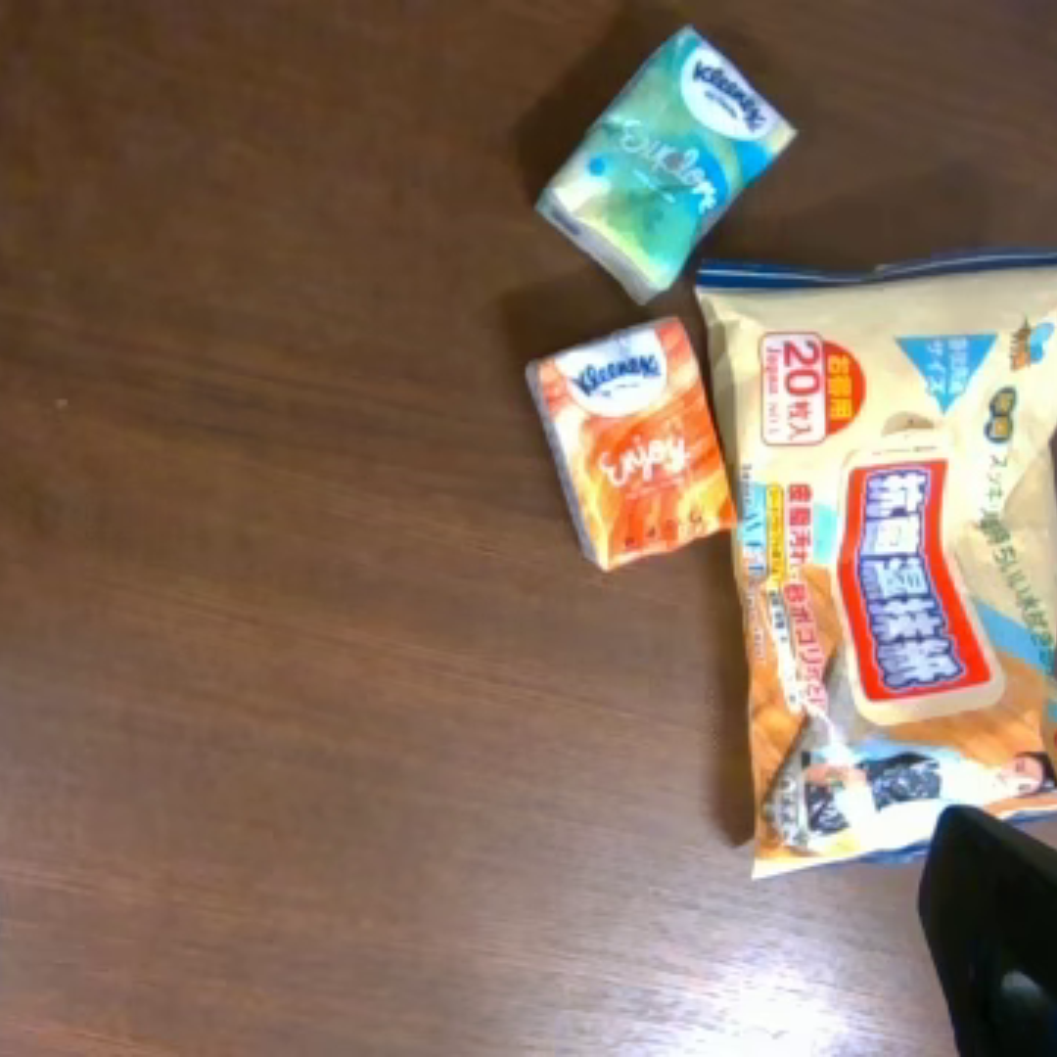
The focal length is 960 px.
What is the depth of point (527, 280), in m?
0.337
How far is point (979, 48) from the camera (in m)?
0.350
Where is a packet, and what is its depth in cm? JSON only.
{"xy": [894, 371], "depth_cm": 31.9}
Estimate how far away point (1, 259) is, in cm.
31.7
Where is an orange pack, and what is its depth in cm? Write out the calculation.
Pixel: (620, 397)
Edge pixels: (602, 338), (669, 550)
Size in pixels = √((669 − 602)² + (550 − 338)²) = 222 px
Actual size ≈ 7.5 cm
Distance = focal length × actual size / size in pixels = 960 × 7.5 / 222 = 32.4 cm
